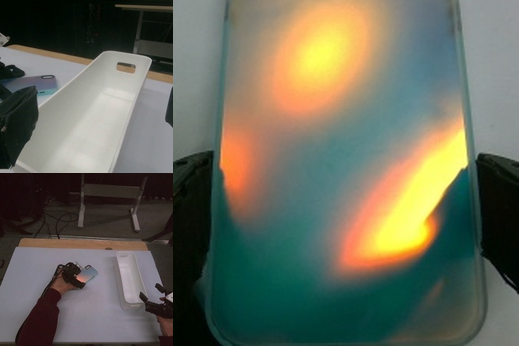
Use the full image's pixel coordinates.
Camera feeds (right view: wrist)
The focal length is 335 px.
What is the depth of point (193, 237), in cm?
7.8
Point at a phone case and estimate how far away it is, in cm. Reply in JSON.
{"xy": [341, 168], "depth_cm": 9.1}
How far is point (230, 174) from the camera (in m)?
0.092
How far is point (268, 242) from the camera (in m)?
0.087
